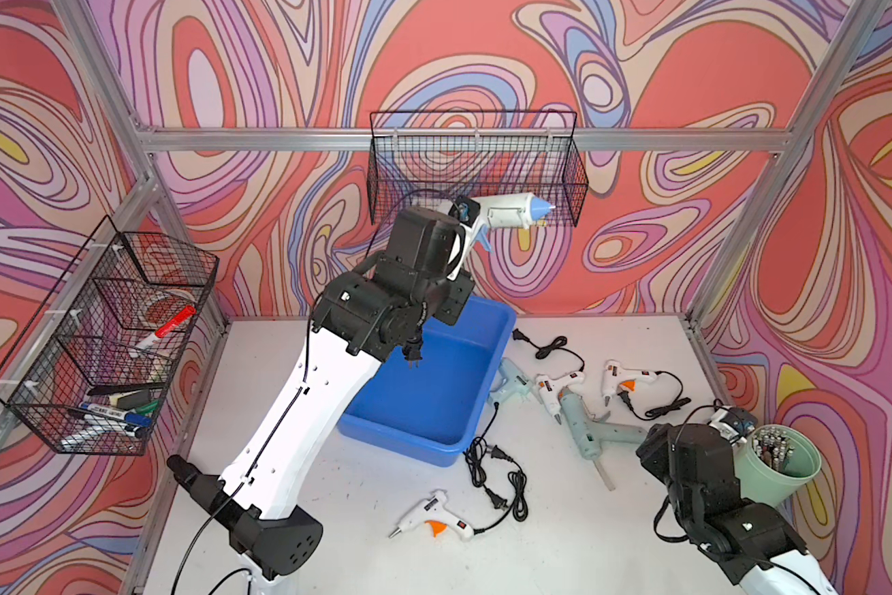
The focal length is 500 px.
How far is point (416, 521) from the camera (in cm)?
89.1
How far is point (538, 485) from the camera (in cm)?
95.9
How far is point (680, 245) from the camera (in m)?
1.120
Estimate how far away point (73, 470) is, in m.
0.774
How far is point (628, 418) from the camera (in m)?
1.046
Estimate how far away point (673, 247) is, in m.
1.125
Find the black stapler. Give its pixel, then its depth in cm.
(181, 470), 92.6 cm
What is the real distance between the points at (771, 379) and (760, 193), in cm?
37.1
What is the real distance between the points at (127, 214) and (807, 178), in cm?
121.5
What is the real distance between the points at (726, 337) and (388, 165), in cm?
85.2
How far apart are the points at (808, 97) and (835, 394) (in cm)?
51.2
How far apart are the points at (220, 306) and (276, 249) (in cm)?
22.7
